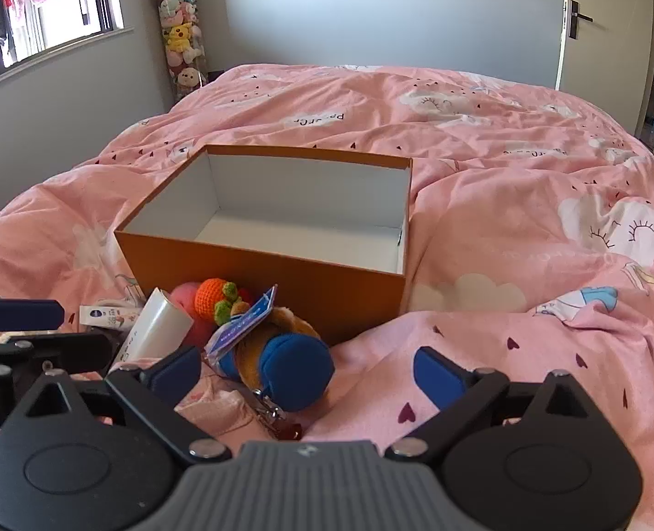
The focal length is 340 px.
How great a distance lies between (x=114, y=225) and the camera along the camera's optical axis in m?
0.441

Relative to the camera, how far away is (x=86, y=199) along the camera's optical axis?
1.508 ft

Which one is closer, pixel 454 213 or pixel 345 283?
pixel 345 283

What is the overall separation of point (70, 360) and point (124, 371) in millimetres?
61

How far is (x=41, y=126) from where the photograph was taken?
1.103 m

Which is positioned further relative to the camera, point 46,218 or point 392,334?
point 46,218

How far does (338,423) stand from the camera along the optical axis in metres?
0.185

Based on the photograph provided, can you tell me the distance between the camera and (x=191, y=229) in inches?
18.45

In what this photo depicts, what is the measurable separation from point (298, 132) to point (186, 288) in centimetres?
51.1

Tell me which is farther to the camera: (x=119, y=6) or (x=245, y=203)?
(x=119, y=6)

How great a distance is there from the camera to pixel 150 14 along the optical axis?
5.260 ft

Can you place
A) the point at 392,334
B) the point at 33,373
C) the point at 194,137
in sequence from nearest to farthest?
the point at 33,373, the point at 392,334, the point at 194,137

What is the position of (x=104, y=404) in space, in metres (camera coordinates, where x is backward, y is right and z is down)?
(-0.070, -0.057, 0.036)

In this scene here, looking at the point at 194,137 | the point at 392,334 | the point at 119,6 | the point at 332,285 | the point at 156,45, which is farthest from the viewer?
the point at 156,45

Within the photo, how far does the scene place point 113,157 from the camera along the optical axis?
0.681m

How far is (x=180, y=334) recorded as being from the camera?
272 millimetres

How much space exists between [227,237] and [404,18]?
6.502 ft

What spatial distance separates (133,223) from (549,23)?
93.18 inches

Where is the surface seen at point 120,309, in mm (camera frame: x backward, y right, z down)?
(-327, -226, 48)

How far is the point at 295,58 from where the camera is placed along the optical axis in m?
1.993

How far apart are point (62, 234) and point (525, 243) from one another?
0.644 meters

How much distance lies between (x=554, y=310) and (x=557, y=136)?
73.3cm

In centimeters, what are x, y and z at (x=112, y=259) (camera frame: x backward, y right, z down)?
(-39.7, -28.6, -0.8)
